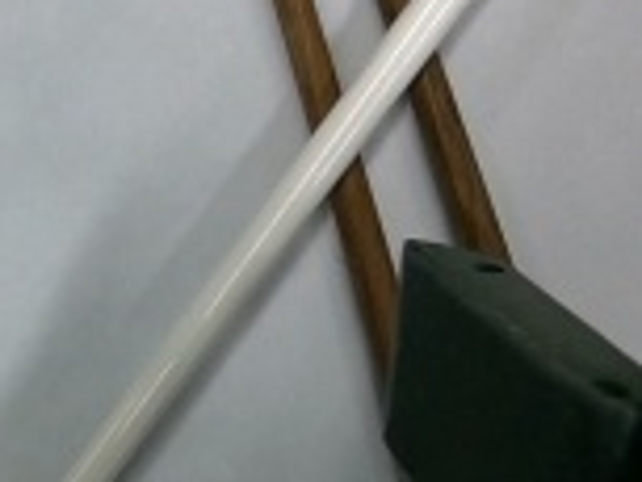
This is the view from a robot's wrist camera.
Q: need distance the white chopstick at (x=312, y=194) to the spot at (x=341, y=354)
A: roughly 1.0 in
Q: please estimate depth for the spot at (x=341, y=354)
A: roughly 5.5 in
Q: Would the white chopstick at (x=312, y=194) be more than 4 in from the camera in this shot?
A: yes
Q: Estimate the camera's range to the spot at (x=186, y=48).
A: roughly 5.5 in
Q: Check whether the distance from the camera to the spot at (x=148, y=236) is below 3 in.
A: no
